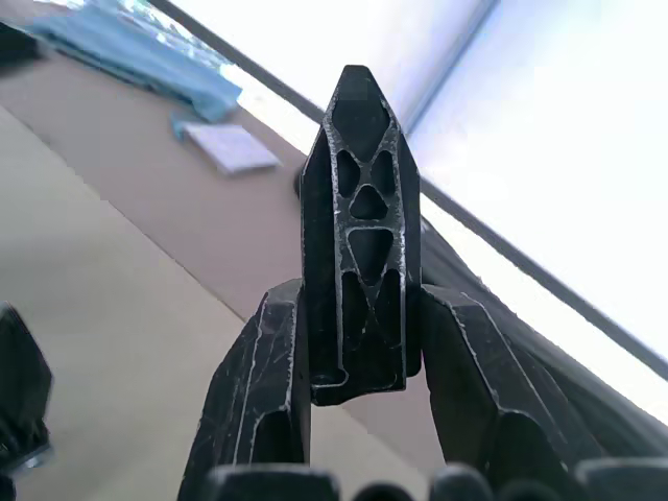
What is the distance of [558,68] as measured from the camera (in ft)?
2.449

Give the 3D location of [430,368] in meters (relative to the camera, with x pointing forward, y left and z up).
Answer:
(0.085, -0.020, -0.024)

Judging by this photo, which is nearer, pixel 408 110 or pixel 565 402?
pixel 565 402

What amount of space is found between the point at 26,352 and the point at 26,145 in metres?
0.336

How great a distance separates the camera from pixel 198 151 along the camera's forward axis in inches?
21.03

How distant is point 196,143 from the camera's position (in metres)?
0.548

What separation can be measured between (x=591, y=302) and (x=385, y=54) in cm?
64.5

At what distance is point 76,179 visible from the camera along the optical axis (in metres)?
0.386

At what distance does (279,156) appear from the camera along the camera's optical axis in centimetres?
65.2

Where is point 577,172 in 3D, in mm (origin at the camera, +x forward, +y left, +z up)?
(771, -456, 150)

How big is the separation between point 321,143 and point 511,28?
841mm

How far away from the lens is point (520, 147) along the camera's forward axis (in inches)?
31.37

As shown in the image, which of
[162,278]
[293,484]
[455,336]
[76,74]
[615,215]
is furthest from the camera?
[615,215]

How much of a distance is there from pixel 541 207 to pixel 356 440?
66.0cm

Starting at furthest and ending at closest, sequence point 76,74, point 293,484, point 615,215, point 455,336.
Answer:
1. point 615,215
2. point 76,74
3. point 455,336
4. point 293,484

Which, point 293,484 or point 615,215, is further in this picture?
point 615,215

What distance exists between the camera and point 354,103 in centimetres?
9.3

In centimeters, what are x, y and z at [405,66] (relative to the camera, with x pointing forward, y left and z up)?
(83.2, -14.1, 37.8)

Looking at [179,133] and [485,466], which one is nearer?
[485,466]

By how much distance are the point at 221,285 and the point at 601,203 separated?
28.65 inches

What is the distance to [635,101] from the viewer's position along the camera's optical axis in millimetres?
717

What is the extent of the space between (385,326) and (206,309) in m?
0.288

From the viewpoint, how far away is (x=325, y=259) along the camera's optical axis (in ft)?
0.295
